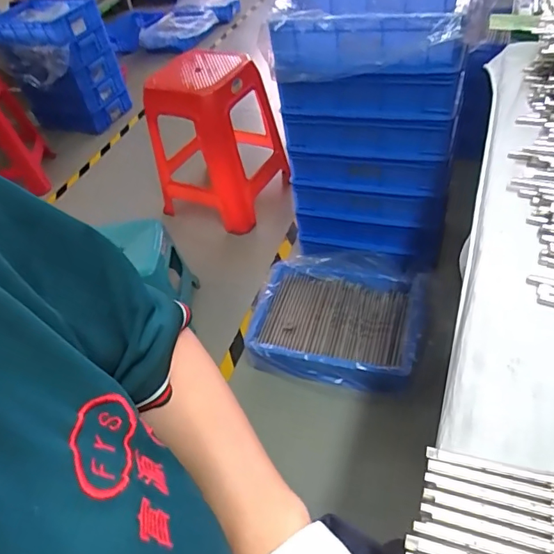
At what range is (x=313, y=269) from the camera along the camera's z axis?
4.425 feet

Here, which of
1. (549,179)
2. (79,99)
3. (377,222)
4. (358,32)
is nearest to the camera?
(549,179)

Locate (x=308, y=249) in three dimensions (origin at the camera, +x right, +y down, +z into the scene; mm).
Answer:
(97, -83, 1475)

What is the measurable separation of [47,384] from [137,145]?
2.454m

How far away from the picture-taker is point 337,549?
27.2cm

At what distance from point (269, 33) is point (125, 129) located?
5.119 ft

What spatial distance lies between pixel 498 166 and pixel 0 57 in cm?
246.3

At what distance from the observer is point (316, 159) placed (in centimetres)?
125.7

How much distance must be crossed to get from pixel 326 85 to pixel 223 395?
3.056ft

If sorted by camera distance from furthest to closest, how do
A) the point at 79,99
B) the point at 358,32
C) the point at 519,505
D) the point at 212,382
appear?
the point at 79,99 → the point at 358,32 → the point at 212,382 → the point at 519,505

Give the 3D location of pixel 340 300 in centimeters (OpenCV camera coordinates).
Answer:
(17.0, 6.5, 129.6)

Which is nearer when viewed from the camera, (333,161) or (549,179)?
(549,179)

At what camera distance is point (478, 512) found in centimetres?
29.3

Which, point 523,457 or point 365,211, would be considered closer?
point 523,457

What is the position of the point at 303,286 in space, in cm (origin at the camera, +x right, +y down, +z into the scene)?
(7.5, 2.8, 135.5)

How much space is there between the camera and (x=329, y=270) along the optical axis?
1.343m

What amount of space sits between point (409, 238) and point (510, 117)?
691mm

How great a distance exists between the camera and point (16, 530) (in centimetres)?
15.7

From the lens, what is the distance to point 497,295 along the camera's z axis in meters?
0.414

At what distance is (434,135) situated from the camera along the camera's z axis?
1097 millimetres

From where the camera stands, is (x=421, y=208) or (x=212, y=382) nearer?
(x=212, y=382)

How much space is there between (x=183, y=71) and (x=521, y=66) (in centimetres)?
117.9

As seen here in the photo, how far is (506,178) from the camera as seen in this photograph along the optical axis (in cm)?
51.9
